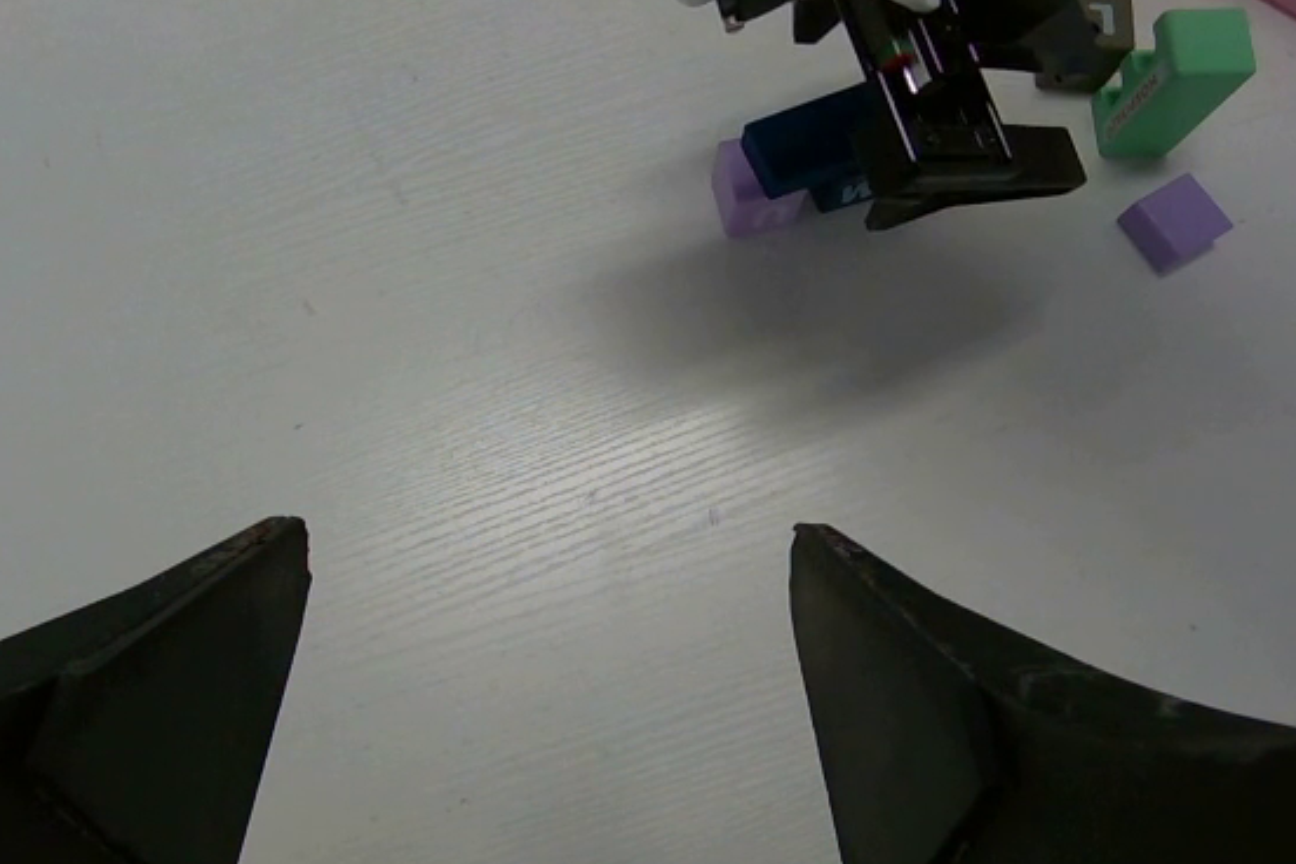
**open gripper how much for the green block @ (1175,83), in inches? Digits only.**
1.5

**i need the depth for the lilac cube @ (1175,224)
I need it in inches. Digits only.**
14.9

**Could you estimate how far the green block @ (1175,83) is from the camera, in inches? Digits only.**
13.9

